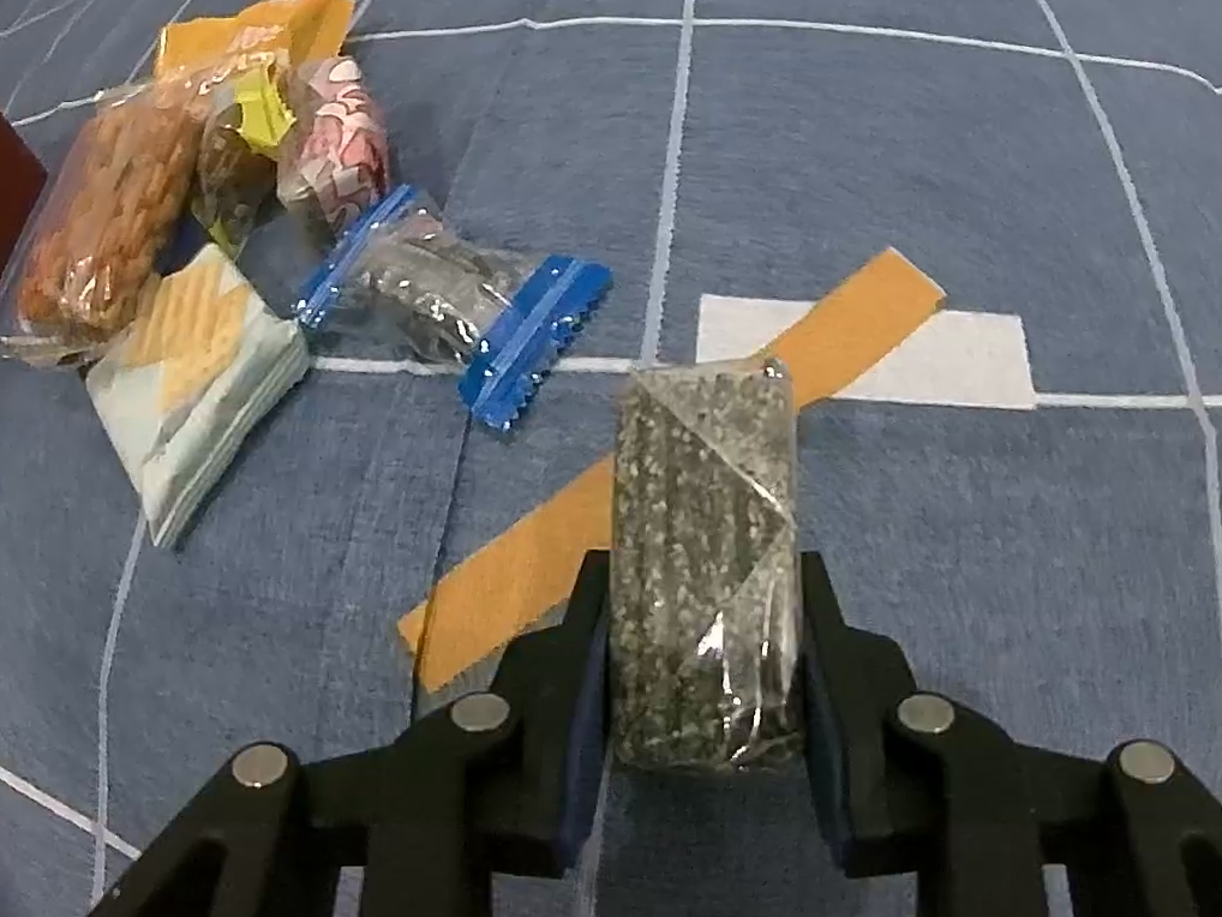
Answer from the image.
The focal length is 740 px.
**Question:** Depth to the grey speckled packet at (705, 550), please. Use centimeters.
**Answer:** Maybe 10.0 cm.

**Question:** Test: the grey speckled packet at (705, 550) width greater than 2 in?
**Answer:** no

